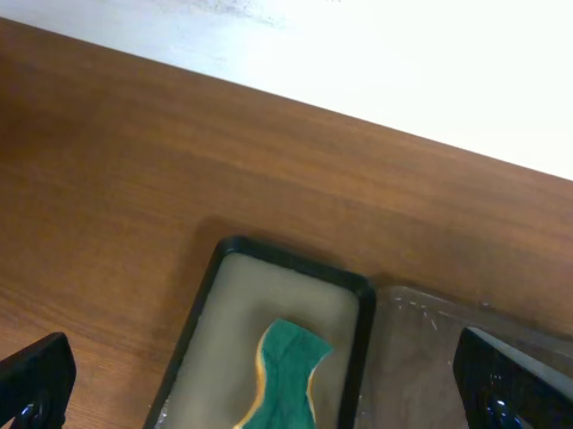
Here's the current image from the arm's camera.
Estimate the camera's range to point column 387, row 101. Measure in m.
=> 0.576 meters.
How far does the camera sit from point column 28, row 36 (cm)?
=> 59.2 centimeters.
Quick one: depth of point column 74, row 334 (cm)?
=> 40.0 centimeters.
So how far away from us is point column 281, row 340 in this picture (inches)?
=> 15.9 inches.
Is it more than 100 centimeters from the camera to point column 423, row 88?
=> Nope.
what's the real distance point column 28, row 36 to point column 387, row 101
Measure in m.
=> 0.571 meters.
